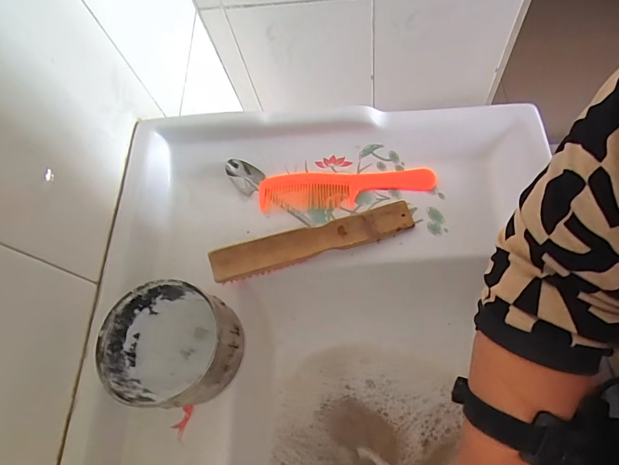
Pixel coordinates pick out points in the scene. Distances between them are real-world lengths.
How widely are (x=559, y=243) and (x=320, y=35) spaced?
0.616 metres

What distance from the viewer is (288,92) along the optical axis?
0.843 meters

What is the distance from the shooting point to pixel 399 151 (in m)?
0.445

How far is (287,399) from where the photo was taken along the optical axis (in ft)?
1.563

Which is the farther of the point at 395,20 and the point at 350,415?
the point at 395,20

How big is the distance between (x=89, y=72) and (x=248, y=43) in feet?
1.248

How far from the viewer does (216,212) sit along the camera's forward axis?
0.462 metres

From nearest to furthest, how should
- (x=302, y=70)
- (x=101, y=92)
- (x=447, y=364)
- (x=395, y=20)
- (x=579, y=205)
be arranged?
(x=579, y=205) → (x=101, y=92) → (x=447, y=364) → (x=395, y=20) → (x=302, y=70)

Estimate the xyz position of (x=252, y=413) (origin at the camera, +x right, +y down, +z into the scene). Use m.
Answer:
(-0.066, 0.213, 0.473)

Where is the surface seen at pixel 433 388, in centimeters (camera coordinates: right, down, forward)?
(14.7, 18.4, 45.4)

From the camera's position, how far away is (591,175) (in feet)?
0.651

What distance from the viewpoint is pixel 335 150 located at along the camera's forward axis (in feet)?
1.495

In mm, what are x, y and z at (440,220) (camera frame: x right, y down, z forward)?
(142, -13, 417)

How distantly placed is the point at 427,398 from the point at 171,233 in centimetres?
34.5

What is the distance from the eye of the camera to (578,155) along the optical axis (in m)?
0.208

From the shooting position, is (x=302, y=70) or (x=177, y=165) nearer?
(x=177, y=165)

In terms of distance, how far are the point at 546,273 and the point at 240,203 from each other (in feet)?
1.066

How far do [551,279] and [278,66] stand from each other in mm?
685

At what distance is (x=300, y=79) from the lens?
814mm

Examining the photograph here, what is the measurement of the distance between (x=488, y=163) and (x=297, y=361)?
328mm

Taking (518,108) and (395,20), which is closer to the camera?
(518,108)

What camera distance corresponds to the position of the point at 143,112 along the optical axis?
0.487 m

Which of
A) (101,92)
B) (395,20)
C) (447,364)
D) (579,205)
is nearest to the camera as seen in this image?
(579,205)
